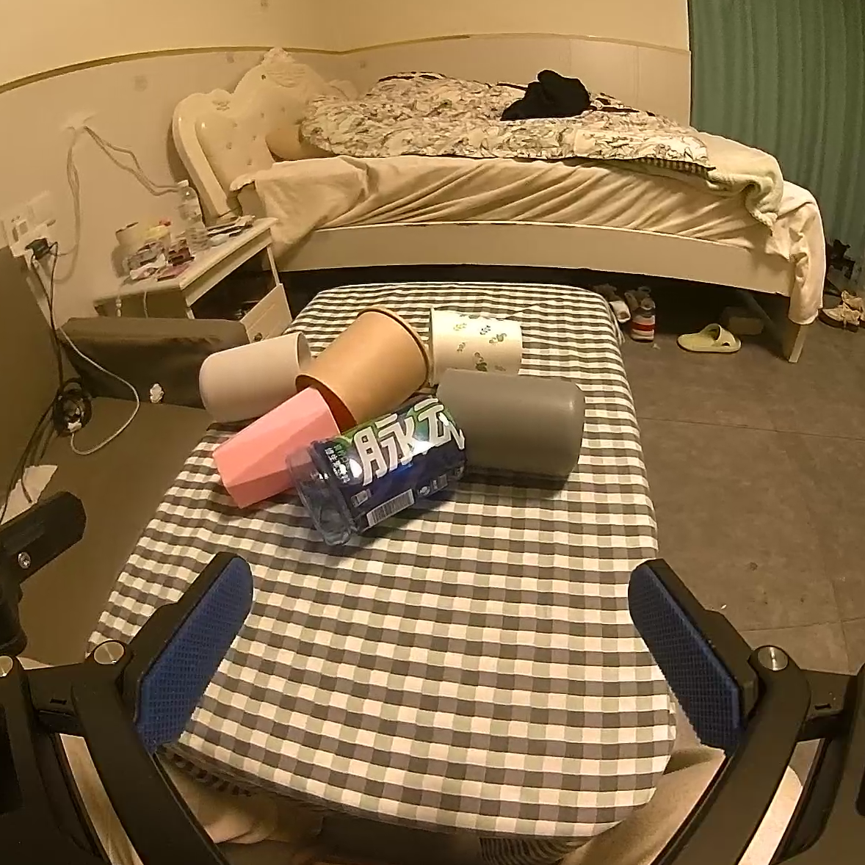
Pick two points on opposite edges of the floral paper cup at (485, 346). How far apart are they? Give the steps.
True size ≈ 8.3 cm
Opposite edges: (429, 346), (522, 346)
Size in pixels = 522 - 429 = 93 px
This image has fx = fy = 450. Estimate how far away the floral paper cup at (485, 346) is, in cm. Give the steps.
Depth = focal length · true size / size in pixels = 450 · 8.3 / 93 = 40.2 cm
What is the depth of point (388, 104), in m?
1.463
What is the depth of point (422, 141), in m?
1.254
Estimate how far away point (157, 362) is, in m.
0.778
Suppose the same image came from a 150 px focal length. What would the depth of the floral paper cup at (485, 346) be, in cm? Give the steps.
Depth = focal length · true size / size in pixels = 150 · 8.3 / 93 = 13.4 cm
